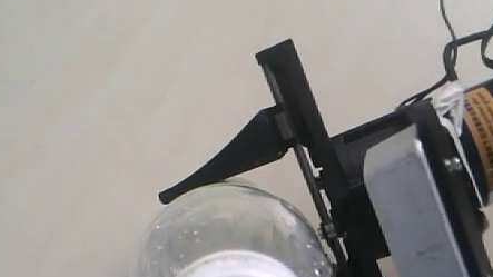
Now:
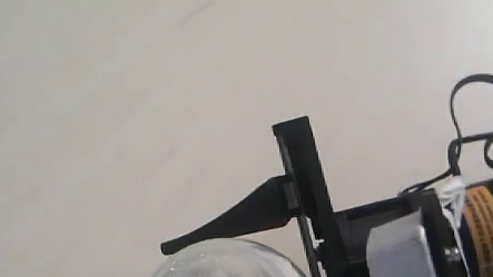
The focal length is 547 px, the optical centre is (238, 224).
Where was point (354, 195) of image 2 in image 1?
[350, 115]
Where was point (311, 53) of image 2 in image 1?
out of view
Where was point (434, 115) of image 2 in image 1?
[426, 19]
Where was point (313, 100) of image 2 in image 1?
[297, 21]
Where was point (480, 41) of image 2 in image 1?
out of view
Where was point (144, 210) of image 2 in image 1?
[138, 159]
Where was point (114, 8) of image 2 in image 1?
out of view
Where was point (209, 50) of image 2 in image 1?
out of view
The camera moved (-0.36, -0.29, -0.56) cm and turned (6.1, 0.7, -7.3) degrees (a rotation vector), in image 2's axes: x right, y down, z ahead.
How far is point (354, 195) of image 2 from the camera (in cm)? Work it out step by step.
Same point in image 1: (350, 115)
Lens distortion: small
With the camera's turn undone = (350, 115) rotated by (-6.1, -0.7, 7.3) degrees = (351, 189)
Disparity in y = 189 - 195 = -6 px, too small to triangulate
Depth by eye ≈ 35.4 cm
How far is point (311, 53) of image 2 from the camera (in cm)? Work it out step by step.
Same point in image 1: out of view, so can't triangulate
Depth by eye ≈ 38.3 cm
